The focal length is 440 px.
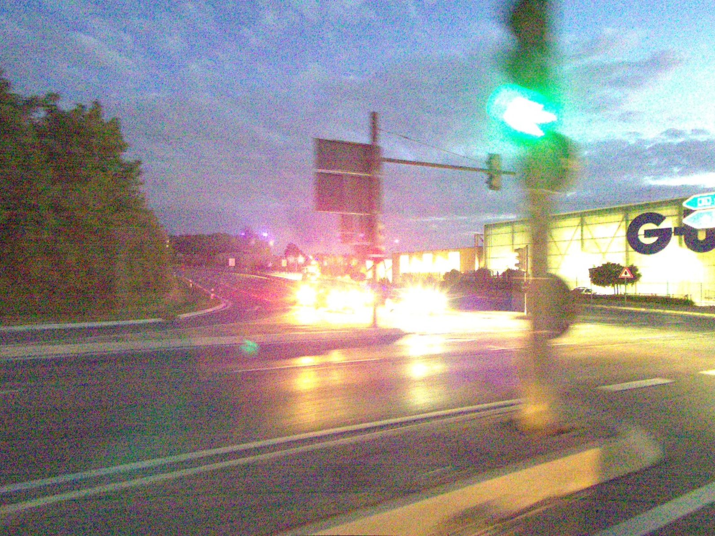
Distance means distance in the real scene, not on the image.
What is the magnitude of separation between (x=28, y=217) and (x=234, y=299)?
2116cm

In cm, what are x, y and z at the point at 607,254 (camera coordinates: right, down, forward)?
(3321, -173, 5916)

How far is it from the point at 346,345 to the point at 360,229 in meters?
5.19

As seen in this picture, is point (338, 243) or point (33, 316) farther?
point (33, 316)

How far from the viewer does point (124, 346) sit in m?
10.0

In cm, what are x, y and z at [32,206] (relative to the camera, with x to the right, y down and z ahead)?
(-1483, -271, 1976)

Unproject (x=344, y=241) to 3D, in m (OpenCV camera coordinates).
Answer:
(-0.45, -0.84, 14.77)

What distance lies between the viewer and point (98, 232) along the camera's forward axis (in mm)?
25933

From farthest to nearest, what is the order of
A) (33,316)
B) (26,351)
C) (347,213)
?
(33,316), (347,213), (26,351)

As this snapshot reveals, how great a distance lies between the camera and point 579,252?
205 feet

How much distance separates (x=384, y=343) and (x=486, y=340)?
2.94 meters

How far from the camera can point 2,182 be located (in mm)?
18026

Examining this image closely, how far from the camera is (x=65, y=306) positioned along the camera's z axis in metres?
20.9

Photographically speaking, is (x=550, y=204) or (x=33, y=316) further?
(x=33, y=316)

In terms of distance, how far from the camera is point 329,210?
14532mm

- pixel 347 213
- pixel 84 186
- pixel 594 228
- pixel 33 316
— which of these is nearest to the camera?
pixel 347 213

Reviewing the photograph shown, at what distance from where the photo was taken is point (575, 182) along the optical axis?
4021 millimetres

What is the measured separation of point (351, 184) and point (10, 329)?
1286 centimetres

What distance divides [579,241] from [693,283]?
14.6 metres

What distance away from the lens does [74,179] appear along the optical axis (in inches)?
1054

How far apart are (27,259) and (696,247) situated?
61579 mm

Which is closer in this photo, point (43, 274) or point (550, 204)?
point (550, 204)

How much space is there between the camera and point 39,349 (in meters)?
9.21
